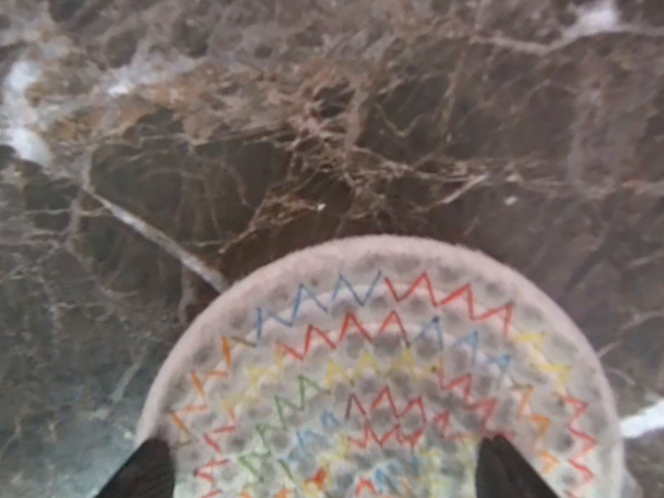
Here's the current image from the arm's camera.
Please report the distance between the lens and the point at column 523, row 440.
10.5 cm
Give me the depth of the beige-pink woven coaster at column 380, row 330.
9.7 cm
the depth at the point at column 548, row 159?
9.7 cm
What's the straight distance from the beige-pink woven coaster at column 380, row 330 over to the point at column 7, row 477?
9.1 cm
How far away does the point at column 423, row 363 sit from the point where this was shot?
10.0 cm
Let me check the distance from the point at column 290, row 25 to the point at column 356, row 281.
5.0 cm
